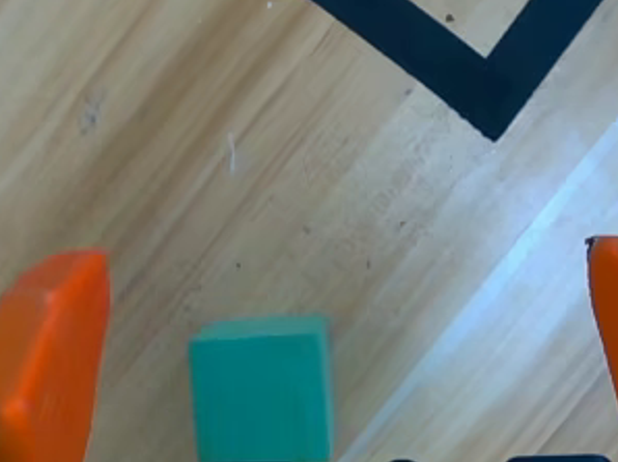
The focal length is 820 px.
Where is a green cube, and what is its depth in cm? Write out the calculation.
Location: (262, 386)
Edges: (193, 395), (330, 388)
Size in pixels = √((330 − 193)² + (395 − 388)²) = 137 px
Real size ≈ 4.2 cm
Depth = focal length × real size / size in pixels = 820 × 4.2 / 137 = 25.1 cm
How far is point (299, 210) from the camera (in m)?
0.284
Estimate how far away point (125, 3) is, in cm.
28.7
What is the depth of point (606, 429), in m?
0.278
